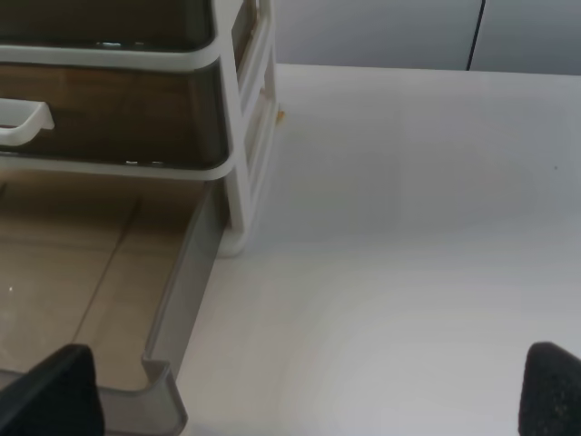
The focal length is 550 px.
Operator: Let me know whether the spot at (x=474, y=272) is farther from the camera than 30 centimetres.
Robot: Yes.
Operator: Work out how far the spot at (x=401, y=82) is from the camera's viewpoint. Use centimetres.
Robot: Approximately 57.9 centimetres.
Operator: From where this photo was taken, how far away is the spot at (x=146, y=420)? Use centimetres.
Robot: Approximately 30.2 centimetres.
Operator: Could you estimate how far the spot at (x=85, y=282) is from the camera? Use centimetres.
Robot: Approximately 43.5 centimetres.
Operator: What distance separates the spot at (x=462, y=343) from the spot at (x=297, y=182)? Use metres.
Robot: Approximately 0.198 metres.
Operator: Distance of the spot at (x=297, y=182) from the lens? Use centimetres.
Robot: Approximately 48.9 centimetres.
